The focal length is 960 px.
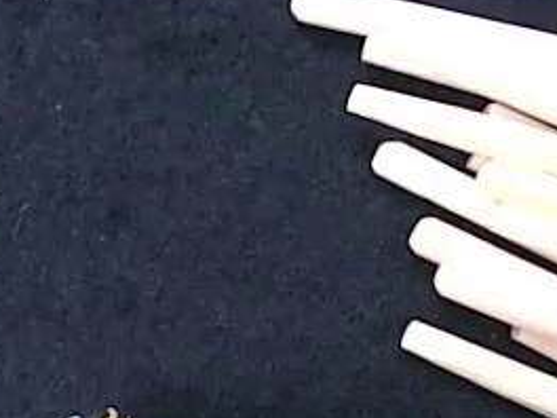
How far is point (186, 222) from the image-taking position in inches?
5.32

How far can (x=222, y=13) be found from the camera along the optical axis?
141mm

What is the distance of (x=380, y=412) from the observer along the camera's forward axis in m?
0.14

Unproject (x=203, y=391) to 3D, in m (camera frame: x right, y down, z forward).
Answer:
(-0.010, 0.025, 0.131)

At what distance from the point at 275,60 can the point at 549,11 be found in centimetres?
4.0

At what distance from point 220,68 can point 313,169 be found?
0.02 m

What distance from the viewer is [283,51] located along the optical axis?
14.2cm

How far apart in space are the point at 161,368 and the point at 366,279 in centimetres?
3.1

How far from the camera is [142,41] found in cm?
13.9

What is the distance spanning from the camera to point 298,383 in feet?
0.44

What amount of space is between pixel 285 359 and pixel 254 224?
20mm

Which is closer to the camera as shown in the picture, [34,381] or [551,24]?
[34,381]

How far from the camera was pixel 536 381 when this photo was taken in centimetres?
13.5

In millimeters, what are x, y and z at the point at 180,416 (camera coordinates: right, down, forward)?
(-13, 29, 130)

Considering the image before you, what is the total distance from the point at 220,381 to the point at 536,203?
1.93 inches

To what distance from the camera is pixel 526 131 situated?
0.457 ft

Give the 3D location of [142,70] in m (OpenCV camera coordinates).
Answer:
(-0.019, -0.020, 0.138)

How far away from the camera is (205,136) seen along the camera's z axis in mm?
138

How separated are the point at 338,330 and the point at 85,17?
0.188 feet
